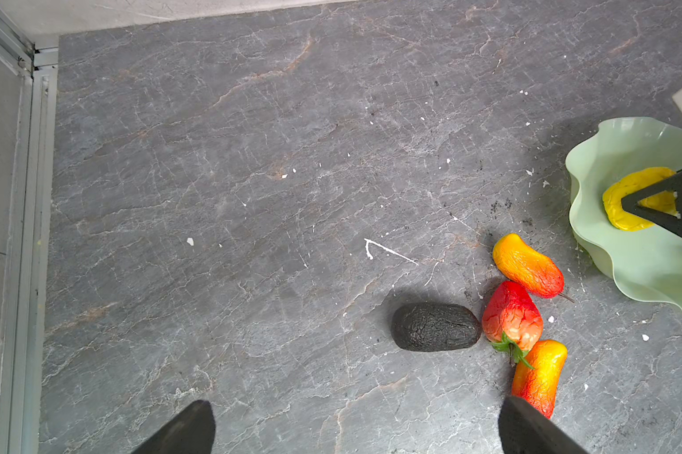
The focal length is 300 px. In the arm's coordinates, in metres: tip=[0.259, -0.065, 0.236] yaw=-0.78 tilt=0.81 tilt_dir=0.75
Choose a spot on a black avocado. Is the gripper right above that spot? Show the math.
Black avocado: at (435, 327)
Going straight down, the gripper lands at: (344, 384)
Error right in the picture ≈ 0.093 m
Error up in the picture ≈ 0.051 m
Picture right, in the arm's axes = (cos(yaw), sin(yaw)) = (cos(-0.78), sin(-0.78)) = (0.711, -0.703)
Picture up, in the arm's axes = (-sin(yaw), cos(yaw)) = (0.703, 0.711)
Move = error right × picture right + error up × picture up = 0.093 × (0.711, -0.703) + 0.051 × (0.703, 0.711) = (0.102, -0.029) m
Goal = tip + move = (0.259, -0.065) + (0.102, -0.029) = (0.361, -0.094) m
Length of the move = √(0.102² + (-0.029)²) = 0.106 m
Lined up (within 0.02 m)? 0.106 ≥ 0.02, so no
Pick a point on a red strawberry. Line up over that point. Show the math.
Red strawberry: at (512, 313)
Going straight down, the gripper lands at: (344, 384)
Error right in the picture ≈ 0.174 m
Error up in the picture ≈ 0.064 m
Picture right, in the arm's axes = (cos(yaw), sin(yaw)) = (cos(-0.78), sin(-0.78)) = (0.711, -0.703)
Picture up, in the arm's axes = (-sin(yaw), cos(yaw)) = (0.703, 0.711)
Move = error right × picture right + error up × picture up = 0.174 × (0.711, -0.703) + 0.064 × (0.703, 0.711) = (0.169, -0.077) m
Goal = tip + move = (0.259, -0.065) + (0.169, -0.077) = (0.428, -0.142) m
Length of the move = √(0.169² + (-0.077)²) = 0.186 m
Already lined up (within 0.02 m)? 0.186 ≥ 0.02, so no
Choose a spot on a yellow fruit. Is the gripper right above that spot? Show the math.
Yellow fruit: at (623, 217)
Going straight down, the gripper lands at: (344, 384)
Error right in the picture ≈ 0.332 m
Error up in the picture ≈ 0.171 m
Picture right, in the arm's axes = (cos(yaw), sin(yaw)) = (cos(-0.78), sin(-0.78)) = (0.711, -0.703)
Picture up, in the arm's axes = (-sin(yaw), cos(yaw)) = (0.703, 0.711)
Move = error right × picture right + error up × picture up = 0.332 × (0.711, -0.703) + 0.171 × (0.703, 0.711) = (0.356, -0.112) m
Goal = tip + move = (0.259, -0.065) + (0.356, -0.112) = (0.615, -0.177) m
Length of the move = √(0.356² + (-0.112)²) = 0.373 m
Lined up (within 0.02 m)? 0.373 ≥ 0.02, so no
